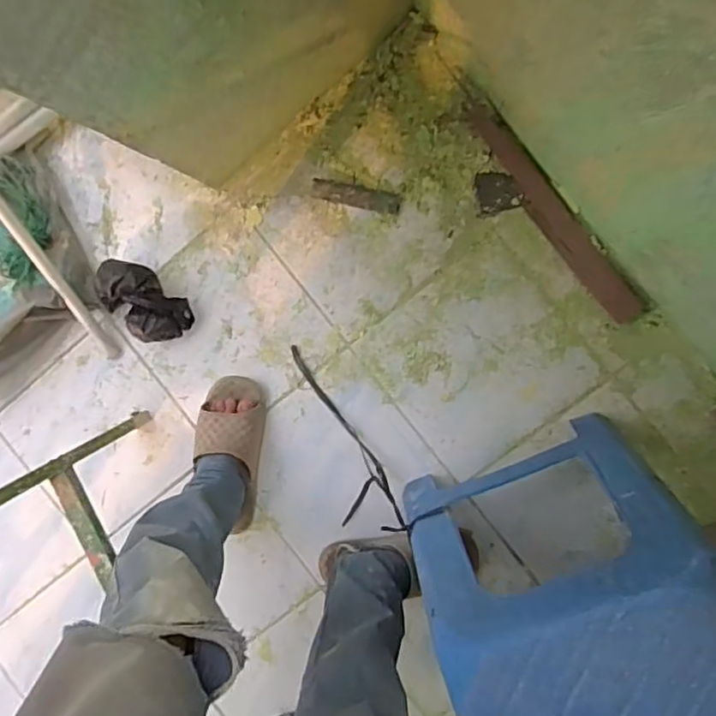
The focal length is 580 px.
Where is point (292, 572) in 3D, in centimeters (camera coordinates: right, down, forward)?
(-11.2, 36.8, 100.1)

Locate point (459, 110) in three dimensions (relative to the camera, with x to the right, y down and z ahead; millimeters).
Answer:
(161, -392, 926)

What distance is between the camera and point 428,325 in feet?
3.10

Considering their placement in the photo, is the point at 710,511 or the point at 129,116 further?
the point at 710,511

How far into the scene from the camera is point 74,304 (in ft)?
3.20

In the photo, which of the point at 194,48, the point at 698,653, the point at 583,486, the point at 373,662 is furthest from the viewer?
the point at 583,486

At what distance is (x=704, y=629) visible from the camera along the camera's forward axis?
0.50 meters

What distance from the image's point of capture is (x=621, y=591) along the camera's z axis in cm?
53.1

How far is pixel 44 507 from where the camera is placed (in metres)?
1.05

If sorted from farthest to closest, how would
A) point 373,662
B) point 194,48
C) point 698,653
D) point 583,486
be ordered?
point 583,486, point 373,662, point 194,48, point 698,653

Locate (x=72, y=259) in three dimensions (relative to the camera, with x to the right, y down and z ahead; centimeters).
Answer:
(-48.2, -16.7, 98.4)

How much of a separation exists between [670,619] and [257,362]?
68.4 cm

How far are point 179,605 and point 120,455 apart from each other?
47.6 cm

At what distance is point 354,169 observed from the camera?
94.7 cm

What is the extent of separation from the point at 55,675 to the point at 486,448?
2.154 ft

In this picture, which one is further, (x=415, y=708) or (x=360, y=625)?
(x=415, y=708)

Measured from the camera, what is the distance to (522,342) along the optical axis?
0.94 m

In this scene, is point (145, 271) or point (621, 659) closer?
point (621, 659)

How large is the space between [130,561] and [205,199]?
576 mm

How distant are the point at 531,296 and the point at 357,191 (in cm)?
32.6

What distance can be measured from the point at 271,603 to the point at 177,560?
38.6cm

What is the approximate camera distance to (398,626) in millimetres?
866

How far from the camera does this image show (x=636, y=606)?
0.51 metres
